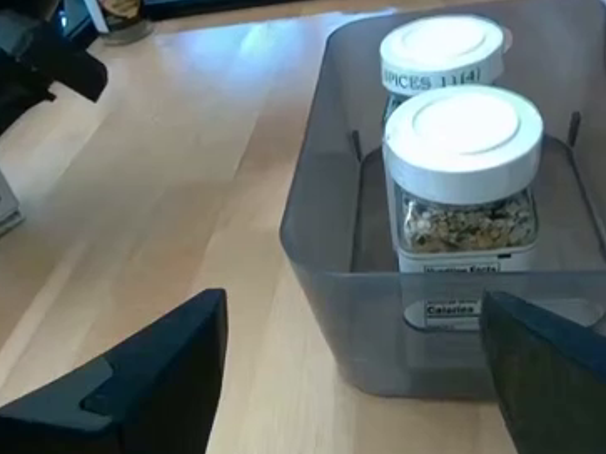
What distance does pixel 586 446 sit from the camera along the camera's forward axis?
7.3 centimetres

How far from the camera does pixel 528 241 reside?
0.541 ft

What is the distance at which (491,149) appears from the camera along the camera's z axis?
0.148m

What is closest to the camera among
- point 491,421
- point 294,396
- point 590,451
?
point 590,451

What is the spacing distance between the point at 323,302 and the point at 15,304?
208 millimetres

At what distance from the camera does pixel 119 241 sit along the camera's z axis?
0.327 metres

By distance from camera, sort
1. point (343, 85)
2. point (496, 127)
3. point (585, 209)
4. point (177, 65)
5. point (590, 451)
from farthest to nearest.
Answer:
1. point (177, 65)
2. point (343, 85)
3. point (585, 209)
4. point (496, 127)
5. point (590, 451)

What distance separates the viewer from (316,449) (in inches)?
8.26

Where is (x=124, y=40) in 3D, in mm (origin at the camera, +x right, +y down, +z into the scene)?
(-192, -200, 573)

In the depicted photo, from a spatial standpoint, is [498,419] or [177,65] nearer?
[498,419]

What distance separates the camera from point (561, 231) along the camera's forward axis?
0.268 m

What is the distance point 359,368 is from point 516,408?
11.9 cm

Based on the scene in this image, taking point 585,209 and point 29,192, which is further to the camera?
point 29,192

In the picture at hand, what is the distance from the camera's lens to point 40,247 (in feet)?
1.098

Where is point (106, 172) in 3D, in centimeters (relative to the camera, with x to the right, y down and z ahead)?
(-14.3, -3.9, 38.8)

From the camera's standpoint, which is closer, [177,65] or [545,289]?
[545,289]

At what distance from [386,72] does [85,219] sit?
0.233m

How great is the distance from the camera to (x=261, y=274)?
285 millimetres

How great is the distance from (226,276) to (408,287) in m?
0.144

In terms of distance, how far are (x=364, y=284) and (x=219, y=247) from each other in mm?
156

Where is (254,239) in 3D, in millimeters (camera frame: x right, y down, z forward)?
(-28, 7, 307)

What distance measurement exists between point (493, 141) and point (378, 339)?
0.078 m

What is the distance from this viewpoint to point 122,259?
0.313 meters
